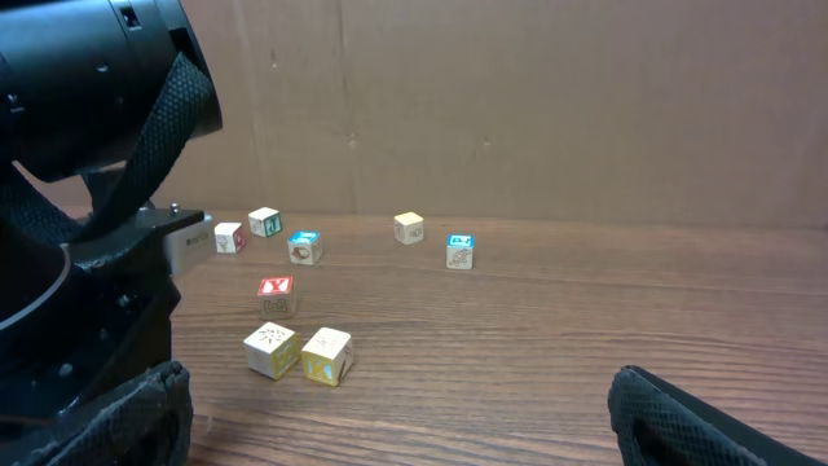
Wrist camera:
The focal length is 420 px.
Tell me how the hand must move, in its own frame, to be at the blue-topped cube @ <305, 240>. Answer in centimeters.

12.8 to the left, 14.7 down, 38.1 forward

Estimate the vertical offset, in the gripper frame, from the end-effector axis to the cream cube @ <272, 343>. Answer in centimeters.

15.0 down

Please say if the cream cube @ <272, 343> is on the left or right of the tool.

left

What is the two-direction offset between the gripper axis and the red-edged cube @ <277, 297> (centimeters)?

12.9 to the left, 15.4 down

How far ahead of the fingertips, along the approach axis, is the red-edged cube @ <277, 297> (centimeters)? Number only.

26.8

